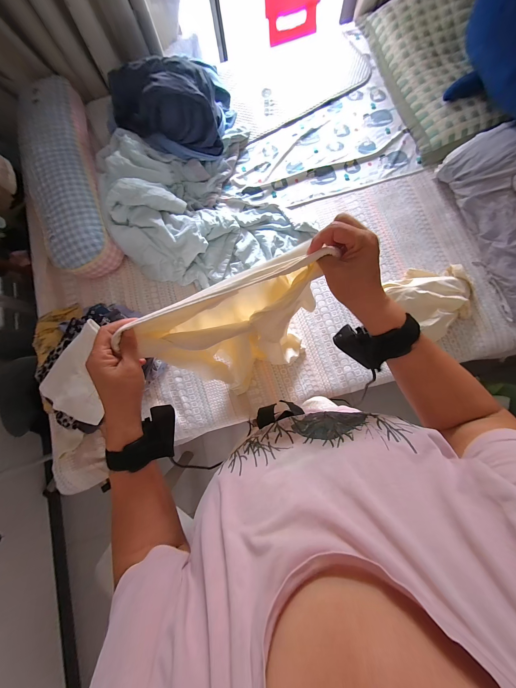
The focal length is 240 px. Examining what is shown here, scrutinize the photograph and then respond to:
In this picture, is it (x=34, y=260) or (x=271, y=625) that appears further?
(x=34, y=260)

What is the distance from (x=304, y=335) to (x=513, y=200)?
755mm

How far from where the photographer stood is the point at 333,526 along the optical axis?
0.632 feet

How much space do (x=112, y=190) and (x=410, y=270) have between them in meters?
1.03

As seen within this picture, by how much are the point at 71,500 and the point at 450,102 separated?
232.8 cm

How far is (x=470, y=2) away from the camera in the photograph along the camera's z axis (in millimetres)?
848

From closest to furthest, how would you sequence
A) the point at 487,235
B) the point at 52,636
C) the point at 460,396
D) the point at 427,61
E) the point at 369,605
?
the point at 369,605 → the point at 460,396 → the point at 487,235 → the point at 427,61 → the point at 52,636

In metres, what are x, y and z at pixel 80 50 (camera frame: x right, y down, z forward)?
(-0.683, -1.129, 0.924)

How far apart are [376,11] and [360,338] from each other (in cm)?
154.1

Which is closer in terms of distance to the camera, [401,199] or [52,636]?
[401,199]

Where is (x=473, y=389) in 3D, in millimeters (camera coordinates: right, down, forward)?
(264, 55, 294)

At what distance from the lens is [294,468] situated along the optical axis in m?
0.26

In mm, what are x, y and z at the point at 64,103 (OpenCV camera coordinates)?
(-708, -882, 880)

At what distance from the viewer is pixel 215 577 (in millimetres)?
197

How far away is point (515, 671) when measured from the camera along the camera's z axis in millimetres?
113

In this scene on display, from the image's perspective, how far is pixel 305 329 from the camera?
0.84 metres

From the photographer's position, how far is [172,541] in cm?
31.3

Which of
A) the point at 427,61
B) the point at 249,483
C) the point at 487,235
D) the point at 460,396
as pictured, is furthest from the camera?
the point at 427,61

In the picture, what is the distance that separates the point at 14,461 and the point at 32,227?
104.7 cm

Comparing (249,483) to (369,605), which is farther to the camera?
(249,483)

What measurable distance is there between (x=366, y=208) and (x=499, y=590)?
105.9cm

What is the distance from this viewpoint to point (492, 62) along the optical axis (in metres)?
0.79

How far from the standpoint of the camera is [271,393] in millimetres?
826
